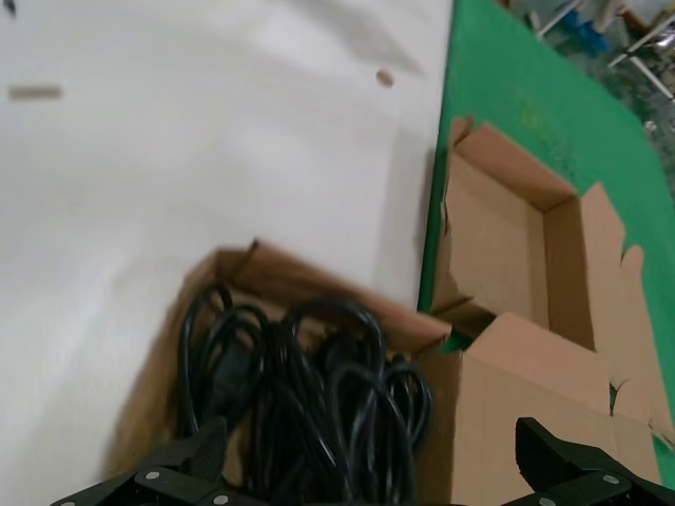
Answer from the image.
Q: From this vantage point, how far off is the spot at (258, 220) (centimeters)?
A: around 35.2 centimeters
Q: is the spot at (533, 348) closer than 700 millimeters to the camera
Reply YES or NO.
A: YES
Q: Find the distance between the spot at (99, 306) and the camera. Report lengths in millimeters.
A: around 267 millimeters
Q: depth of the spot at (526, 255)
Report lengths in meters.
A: around 0.512 meters
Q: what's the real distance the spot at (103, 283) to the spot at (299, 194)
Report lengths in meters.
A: around 0.178 meters
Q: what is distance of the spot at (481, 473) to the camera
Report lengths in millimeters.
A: around 300 millimeters
